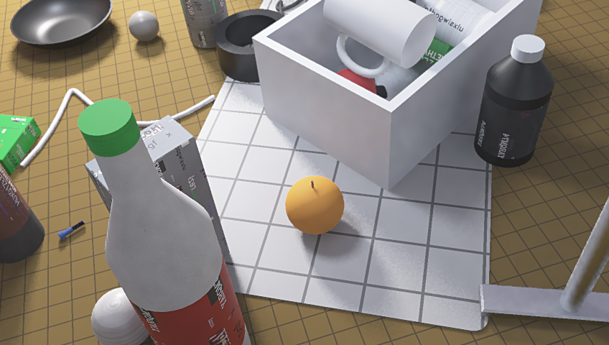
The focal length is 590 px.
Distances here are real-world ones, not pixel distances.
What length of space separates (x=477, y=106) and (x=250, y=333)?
400mm

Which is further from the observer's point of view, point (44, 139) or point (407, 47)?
point (44, 139)

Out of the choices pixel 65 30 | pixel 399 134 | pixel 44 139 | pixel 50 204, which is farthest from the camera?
pixel 65 30

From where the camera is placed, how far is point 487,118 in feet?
2.100

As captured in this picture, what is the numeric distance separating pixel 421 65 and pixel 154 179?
1.733 ft

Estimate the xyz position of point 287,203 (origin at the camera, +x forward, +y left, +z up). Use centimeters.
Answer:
(60.7, 1.7, -3.1)

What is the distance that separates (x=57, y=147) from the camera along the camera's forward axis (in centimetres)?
75.5

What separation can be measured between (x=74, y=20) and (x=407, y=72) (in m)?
0.542

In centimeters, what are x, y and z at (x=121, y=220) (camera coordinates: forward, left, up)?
(36.9, 11.5, -3.0)

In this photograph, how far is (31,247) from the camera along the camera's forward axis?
639mm

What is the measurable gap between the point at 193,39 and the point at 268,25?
4.49 inches

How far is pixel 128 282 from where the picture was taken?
1.284 feet

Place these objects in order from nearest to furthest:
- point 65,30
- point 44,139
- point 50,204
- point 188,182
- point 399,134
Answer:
1. point 188,182
2. point 399,134
3. point 50,204
4. point 44,139
5. point 65,30

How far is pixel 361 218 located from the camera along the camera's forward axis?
0.639 meters

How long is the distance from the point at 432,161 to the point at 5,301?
48.6 centimetres

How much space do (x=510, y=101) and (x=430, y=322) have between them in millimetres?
237

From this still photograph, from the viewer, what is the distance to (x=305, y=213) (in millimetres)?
591

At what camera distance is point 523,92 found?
0.594 metres

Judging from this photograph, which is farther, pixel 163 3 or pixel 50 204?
pixel 163 3

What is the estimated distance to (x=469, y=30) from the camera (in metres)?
0.710

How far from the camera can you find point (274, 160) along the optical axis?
707 millimetres

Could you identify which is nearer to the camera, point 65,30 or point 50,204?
point 50,204

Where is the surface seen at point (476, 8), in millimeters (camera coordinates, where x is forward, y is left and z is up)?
(717, -209, 199)
